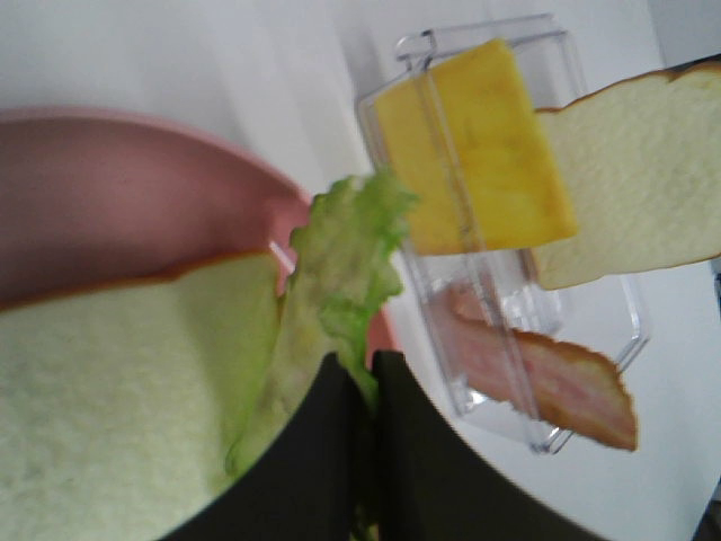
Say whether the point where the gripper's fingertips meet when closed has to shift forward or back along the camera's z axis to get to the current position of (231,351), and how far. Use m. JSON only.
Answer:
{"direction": "forward", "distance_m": 0.055}

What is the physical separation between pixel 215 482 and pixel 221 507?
0.12 metres

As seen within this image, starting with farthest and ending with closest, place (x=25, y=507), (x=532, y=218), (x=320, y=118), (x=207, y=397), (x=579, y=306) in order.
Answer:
(x=579, y=306) > (x=320, y=118) > (x=532, y=218) > (x=207, y=397) > (x=25, y=507)

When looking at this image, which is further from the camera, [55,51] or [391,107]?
[391,107]

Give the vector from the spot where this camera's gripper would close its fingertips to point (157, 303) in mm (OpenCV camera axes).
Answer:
(-60, -14, 47)

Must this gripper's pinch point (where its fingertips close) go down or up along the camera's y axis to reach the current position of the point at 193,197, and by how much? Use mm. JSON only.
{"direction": "up", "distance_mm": 48}

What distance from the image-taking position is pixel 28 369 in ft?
0.48

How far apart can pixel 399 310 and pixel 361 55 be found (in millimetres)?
125

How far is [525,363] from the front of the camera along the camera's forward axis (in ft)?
0.80

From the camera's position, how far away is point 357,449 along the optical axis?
10.2cm

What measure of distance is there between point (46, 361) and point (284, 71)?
0.487 feet

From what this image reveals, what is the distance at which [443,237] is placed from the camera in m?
0.25

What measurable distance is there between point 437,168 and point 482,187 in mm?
23

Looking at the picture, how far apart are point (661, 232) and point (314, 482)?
10.92 inches

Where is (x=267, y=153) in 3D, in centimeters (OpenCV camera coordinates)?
(-3.8, -3.8, 23.0)

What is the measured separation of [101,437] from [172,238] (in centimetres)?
6.8

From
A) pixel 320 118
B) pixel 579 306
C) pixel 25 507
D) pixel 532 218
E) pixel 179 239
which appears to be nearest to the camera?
pixel 25 507

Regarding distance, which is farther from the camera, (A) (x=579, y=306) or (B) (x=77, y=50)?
(A) (x=579, y=306)

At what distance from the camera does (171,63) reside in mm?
207

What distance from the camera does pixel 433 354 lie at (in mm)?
286

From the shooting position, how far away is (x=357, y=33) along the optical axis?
27.0 centimetres

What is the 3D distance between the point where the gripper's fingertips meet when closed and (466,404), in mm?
189

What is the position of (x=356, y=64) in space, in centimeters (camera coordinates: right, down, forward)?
(-0.1, -8.7, 26.8)

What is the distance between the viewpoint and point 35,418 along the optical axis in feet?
0.47

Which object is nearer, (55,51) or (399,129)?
(55,51)

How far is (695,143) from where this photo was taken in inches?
10.82

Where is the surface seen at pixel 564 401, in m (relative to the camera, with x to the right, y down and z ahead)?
(0.085, 0.064, 0.229)
